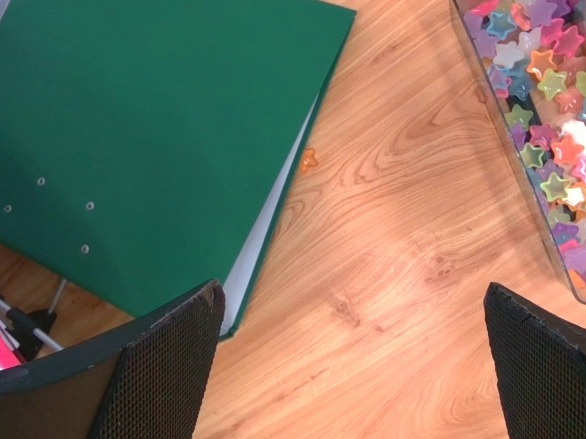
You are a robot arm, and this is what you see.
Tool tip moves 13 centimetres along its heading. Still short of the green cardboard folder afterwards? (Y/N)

Y

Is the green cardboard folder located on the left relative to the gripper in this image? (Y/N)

Y

